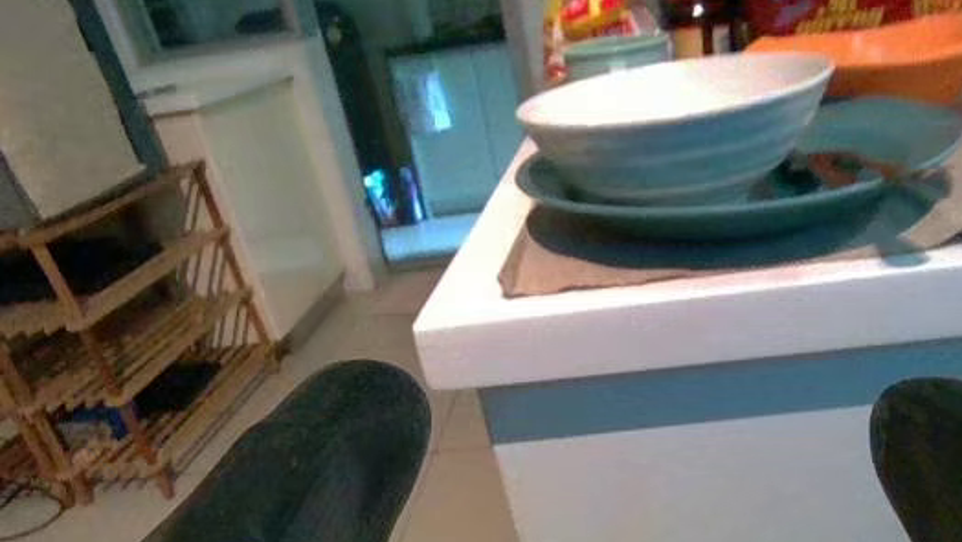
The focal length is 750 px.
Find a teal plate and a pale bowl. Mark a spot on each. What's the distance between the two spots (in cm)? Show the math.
Teal plate: at (865, 138), depth: about 42.0 cm
Pale bowl: at (669, 120), depth: about 30.8 cm
Offset across the image: about 12.4 cm
Depth offset = 42.0 - 30.8 = 11.2 cm
Distance = sqrt(offset across the image^2 + depth offset^2) = sqrt(12.4^2 + 11.2^2) = 16.7 cm
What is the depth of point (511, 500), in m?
0.379
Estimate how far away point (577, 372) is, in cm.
32.1
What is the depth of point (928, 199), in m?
0.362
